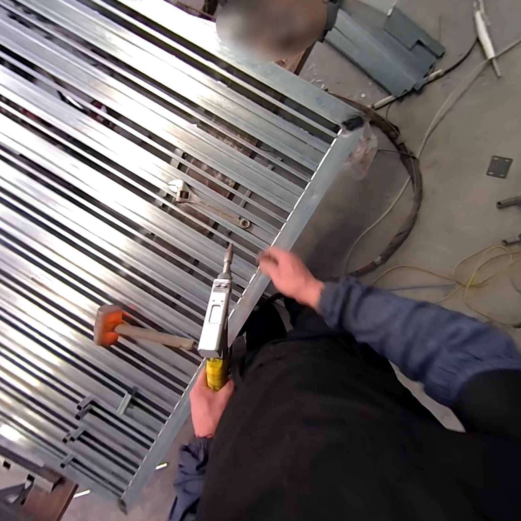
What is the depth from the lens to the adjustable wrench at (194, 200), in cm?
59.5
